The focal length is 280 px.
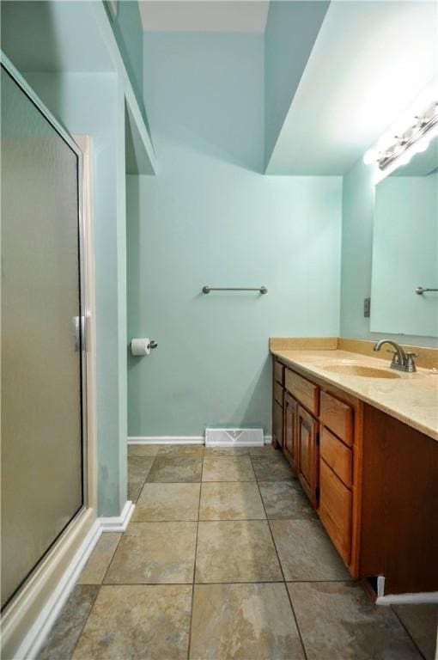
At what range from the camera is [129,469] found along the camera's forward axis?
178cm

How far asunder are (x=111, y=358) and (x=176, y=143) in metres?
1.72

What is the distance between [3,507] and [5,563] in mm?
152

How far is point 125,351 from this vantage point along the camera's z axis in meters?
1.36

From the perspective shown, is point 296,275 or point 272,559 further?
point 296,275

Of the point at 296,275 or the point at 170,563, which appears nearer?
the point at 170,563

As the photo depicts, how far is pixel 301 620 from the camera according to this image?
861 millimetres

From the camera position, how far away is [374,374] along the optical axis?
1398 mm

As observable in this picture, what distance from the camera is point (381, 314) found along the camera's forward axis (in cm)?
165

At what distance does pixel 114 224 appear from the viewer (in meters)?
1.22

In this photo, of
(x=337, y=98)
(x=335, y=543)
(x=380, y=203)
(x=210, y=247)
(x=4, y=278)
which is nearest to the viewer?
(x=4, y=278)

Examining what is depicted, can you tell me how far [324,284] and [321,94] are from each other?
3.87 ft

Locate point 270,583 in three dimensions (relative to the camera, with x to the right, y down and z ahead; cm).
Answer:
(19, 91, 98)

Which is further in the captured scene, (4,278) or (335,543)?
(335,543)

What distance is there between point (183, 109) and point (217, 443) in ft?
8.22

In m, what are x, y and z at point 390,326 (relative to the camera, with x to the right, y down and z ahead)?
(0.98, -0.02, 1.57)

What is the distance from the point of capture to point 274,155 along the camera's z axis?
182 cm

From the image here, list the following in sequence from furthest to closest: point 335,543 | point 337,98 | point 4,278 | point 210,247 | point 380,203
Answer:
point 210,247, point 380,203, point 337,98, point 335,543, point 4,278

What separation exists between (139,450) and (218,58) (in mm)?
2938

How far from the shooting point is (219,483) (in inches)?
63.2

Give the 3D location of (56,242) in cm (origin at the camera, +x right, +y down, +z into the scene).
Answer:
(-60, -32, 101)

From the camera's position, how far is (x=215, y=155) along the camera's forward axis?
2059 mm

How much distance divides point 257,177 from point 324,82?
865 millimetres
